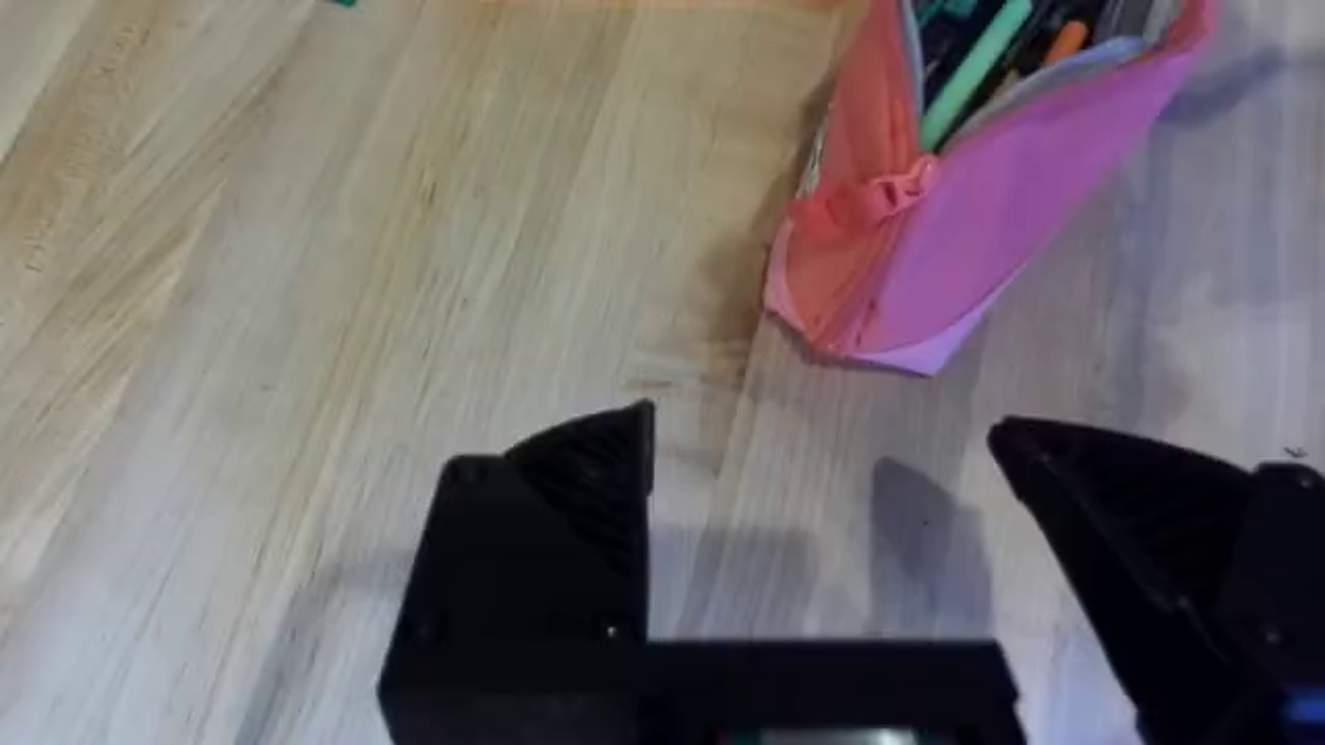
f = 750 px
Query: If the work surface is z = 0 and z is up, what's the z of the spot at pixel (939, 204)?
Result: 3.2 in.
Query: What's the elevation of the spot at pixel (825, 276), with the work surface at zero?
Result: 1.8 in.
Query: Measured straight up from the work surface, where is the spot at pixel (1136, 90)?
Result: 3.3 in.
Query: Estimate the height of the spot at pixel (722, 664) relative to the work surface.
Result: 8.6 in.
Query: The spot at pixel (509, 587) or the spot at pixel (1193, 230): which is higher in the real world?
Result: The spot at pixel (509, 587).
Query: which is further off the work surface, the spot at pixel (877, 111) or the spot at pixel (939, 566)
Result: The spot at pixel (877, 111).
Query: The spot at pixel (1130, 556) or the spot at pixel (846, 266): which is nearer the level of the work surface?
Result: The spot at pixel (846, 266).
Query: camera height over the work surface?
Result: 11.3 in.
